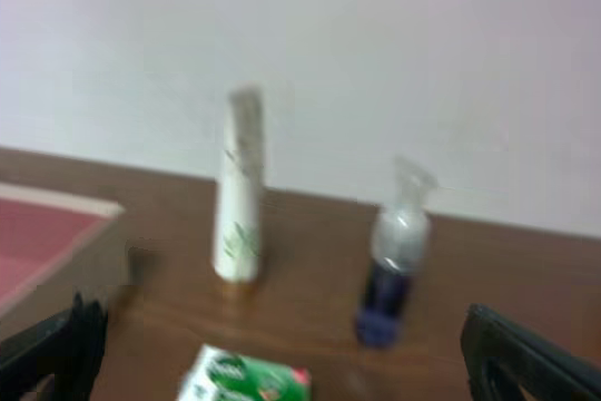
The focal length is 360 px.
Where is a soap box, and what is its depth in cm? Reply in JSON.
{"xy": [230, 377], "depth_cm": 26.0}
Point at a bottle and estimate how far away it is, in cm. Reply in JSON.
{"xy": [401, 230], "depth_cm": 29.6}
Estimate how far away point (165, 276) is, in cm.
39.7
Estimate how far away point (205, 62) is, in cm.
56.3
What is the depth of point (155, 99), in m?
0.601
